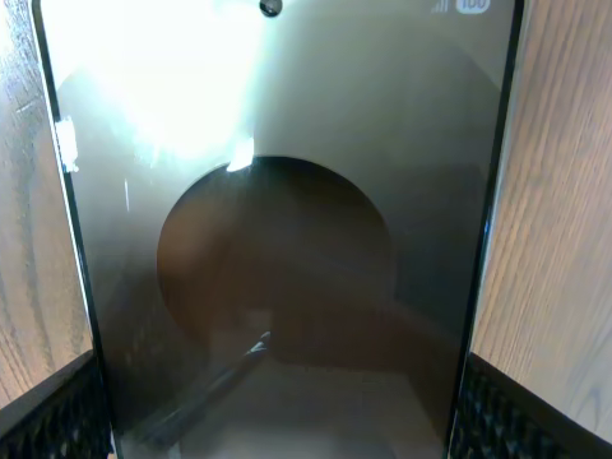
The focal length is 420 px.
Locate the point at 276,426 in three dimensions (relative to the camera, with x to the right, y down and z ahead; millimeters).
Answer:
(-7, 44, 91)

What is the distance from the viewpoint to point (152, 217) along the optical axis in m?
0.079

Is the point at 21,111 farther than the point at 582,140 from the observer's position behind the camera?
No

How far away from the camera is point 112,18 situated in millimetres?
72

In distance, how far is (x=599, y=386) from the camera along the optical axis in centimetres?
50.5

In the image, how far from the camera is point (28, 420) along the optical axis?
6.0 cm

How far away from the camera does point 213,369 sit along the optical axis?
0.282ft

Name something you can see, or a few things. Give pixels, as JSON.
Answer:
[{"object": "glossy phone", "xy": [287, 191]}]

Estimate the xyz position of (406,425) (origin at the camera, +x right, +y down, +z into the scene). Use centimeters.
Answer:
(2.2, 4.3, 9.1)

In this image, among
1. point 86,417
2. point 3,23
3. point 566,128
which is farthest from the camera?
point 566,128

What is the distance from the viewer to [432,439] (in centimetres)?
9.1

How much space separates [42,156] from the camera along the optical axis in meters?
0.177

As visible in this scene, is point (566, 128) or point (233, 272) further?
point (566, 128)

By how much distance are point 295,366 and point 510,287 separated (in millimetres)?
311

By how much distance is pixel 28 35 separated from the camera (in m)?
0.157

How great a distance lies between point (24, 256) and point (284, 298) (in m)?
0.170

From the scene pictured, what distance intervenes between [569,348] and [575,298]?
0.237ft

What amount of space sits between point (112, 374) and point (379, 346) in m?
0.054
